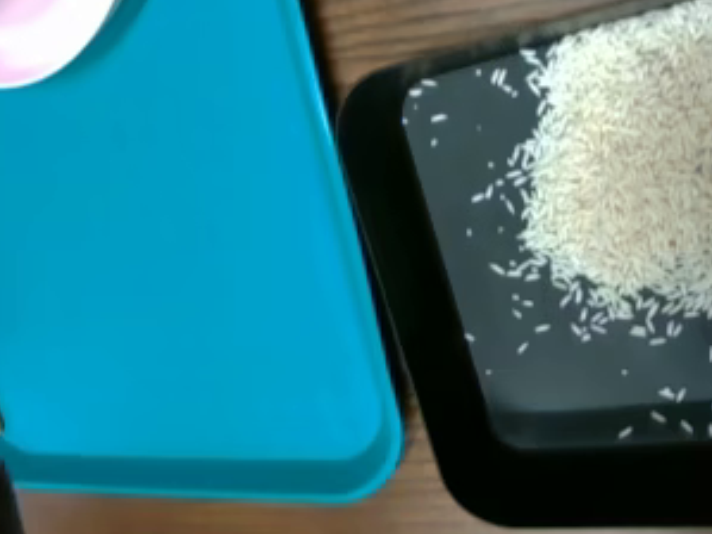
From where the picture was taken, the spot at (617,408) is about 31 centimeters away.
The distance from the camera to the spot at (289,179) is 34 centimeters.
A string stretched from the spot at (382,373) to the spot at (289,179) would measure 9 centimeters.
